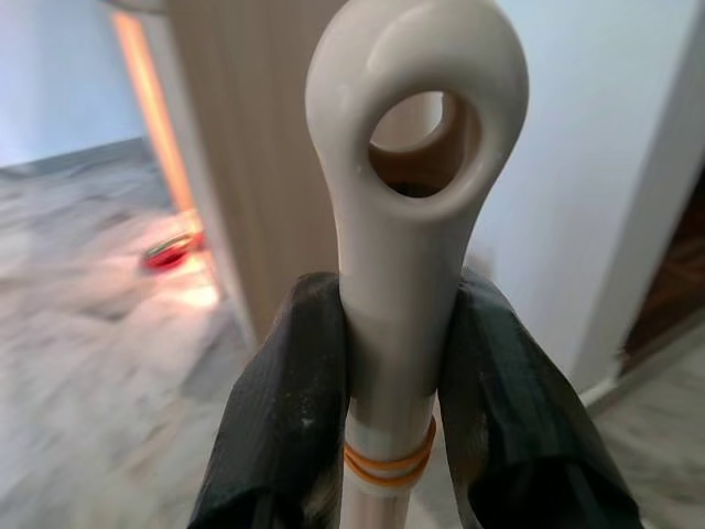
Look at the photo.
1. Relative to the camera, is the spot at pixel (88, 498) nearer than the spot at pixel (359, 373)?
No.
2. Estimate the distance from the camera to the spot at pixel (602, 265).
72.9 cm.
3. What's the z-distance of the broom handle at (396, 276) from the camera?
7.0 cm.
4. The spot at pixel (620, 374) — depth?
94.4 cm.
5. what depth is the spot at pixel (339, 206) at
6.8 cm.
6. From where this photo was taken, how far away is the spot at pixel (375, 267)?
7.0 cm.
